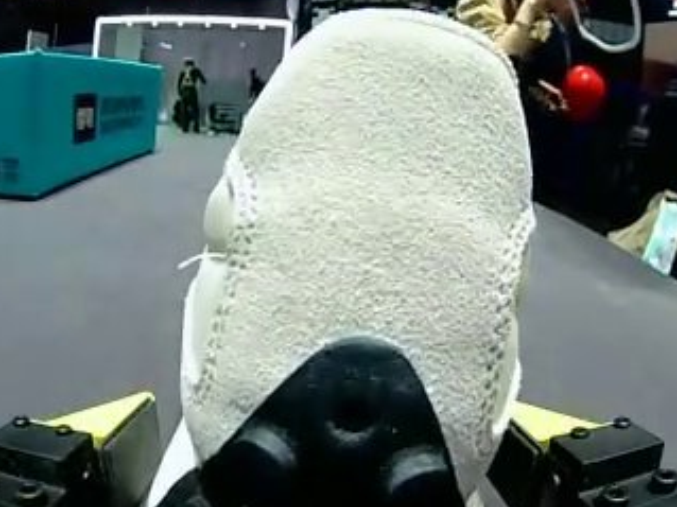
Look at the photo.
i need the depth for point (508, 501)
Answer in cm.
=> Point (508, 501) sits about 8.9 centimeters away.
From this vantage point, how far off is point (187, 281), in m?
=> Around 0.251 meters.
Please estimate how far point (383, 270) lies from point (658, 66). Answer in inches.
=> ~192.4 inches
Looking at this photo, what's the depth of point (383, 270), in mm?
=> Roughly 59 millimeters from the viewpoint.
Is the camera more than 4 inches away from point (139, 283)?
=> yep
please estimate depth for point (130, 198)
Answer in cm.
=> It's roughly 40.4 centimeters from the lens.
